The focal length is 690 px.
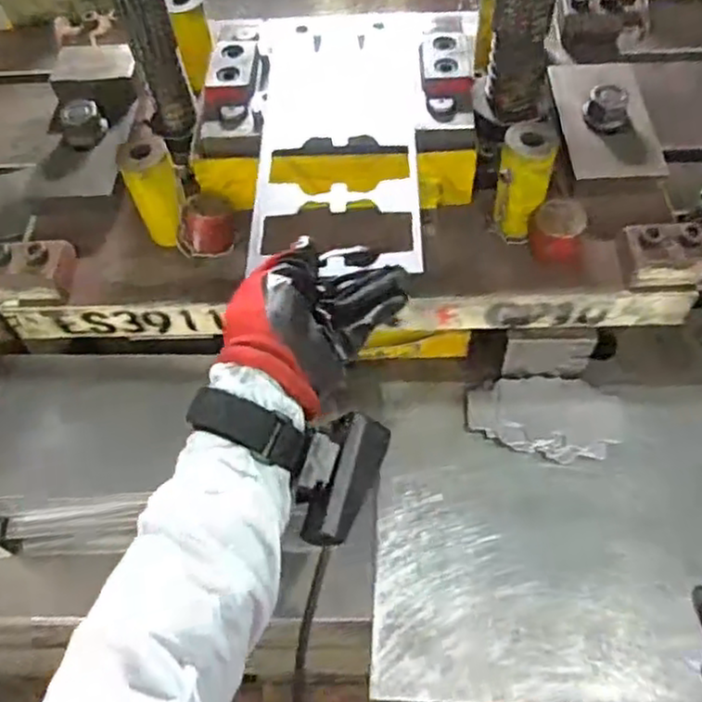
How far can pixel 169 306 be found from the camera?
0.575 meters

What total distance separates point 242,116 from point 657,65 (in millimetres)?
573

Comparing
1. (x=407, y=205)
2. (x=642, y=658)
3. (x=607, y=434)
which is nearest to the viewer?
(x=407, y=205)

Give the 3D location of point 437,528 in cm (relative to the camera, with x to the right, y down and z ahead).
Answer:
(7.3, 14.7, 60.2)

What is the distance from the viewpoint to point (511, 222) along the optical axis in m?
0.563

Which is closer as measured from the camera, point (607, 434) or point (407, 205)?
point (407, 205)

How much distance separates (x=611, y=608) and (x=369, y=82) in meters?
0.471

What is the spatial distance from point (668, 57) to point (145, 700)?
87.3 cm

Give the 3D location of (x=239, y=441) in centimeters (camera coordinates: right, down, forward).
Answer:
(-5.8, 4.6, 37.2)

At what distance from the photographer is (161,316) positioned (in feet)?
1.949

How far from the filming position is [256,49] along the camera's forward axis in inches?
22.74

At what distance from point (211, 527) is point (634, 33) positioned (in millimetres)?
652

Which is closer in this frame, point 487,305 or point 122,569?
point 122,569

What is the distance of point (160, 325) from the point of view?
23.62 inches

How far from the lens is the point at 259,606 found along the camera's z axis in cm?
36.3

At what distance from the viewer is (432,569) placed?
582mm

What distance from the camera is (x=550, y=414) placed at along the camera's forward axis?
2.047ft

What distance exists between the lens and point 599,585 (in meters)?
0.584

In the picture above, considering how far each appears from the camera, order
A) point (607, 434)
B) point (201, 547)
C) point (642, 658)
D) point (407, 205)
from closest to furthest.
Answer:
1. point (201, 547)
2. point (407, 205)
3. point (642, 658)
4. point (607, 434)

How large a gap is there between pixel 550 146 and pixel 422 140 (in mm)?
103

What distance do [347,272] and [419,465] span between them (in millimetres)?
256

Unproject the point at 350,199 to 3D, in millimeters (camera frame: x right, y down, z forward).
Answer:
(-1, -111, 500)

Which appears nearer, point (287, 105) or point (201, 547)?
point (201, 547)
